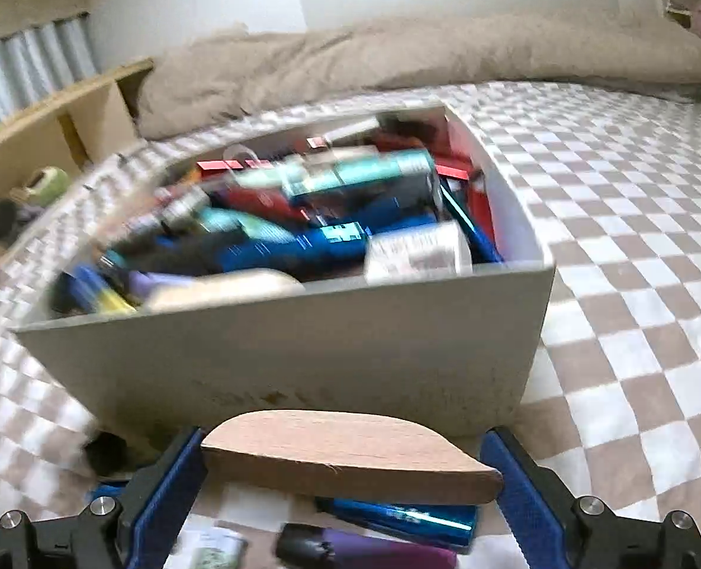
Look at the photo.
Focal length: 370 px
The spot at pixel (x=55, y=229) is how far from the camera? Round it. Say it as you would aloud.
sixty-three centimetres

Give me the depth of the spot at pixel (x=653, y=409). Round it. Say it as you would aloud.
fifteen centimetres

Which of the spot at pixel (x=206, y=339) and the spot at pixel (x=183, y=389) is at the front, depth-wise?
the spot at pixel (x=206, y=339)

Distance, the spot at pixel (x=517, y=428) to the spot at pixel (x=118, y=477)? Round it. Say it as you would aloud.
twenty-five centimetres

how far is the spot at pixel (x=75, y=228) from the spot at pixel (x=206, y=339) in real life
Round it. Say it as you would aloud.
seventy centimetres

which of the spot at pixel (x=517, y=428) and the spot at pixel (x=75, y=228) does the camera see from farther away
the spot at pixel (x=75, y=228)

What distance separates the spot at pixel (x=118, y=477) from the camera? Round it. Say it as you would aloud.
eighteen centimetres

